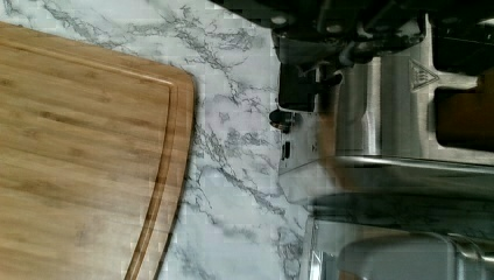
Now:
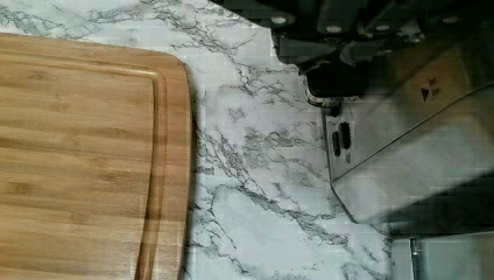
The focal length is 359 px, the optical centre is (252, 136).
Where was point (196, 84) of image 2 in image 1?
[199, 92]
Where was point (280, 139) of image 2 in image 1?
[251, 139]
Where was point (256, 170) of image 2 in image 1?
[232, 159]
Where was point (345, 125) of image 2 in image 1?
[288, 144]
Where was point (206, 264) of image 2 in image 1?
[191, 215]
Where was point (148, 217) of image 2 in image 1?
[157, 181]
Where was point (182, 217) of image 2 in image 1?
[179, 184]
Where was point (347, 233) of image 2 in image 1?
[285, 208]
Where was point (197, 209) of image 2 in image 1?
[189, 179]
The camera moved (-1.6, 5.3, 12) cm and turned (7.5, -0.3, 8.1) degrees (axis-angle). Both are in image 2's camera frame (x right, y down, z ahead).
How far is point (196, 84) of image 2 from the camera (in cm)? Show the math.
Same point in image 1: (199, 92)
Lens distortion: small
Without the rotation = (199, 92) rotated by (-7.5, 0.3, -8.1) degrees = (199, 147)
Disparity in y = 147 - 84 = 63 px
Pixels from centre = 147 - 136 = 11 px
Depth = (focal length × move down - pixels from centre × move ahead) / disparity = (359 × 5.3 - 11 × 12) / 63 = (1902.7 - 132) / 63 = 1770.7 / 63 = 28.1 cm
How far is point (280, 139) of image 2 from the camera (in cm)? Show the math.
Same point in image 1: (251, 139)
Lens distortion: small
Without the rotation = (251, 139) rotated by (-7.5, 0.3, -8.1) degrees = (257, 186)
Disparity in y = 186 - 139 = 47 px
Pixels from centre = 186 - 136 = 50 px
Depth = (focal length × move down - pixels from centre × move ahead) / disparity = (359 × 5.3 - 50 × 12) / 47 = (1902.7 - 600) / 47 = 1302.7 / 47 = 27.7 cm
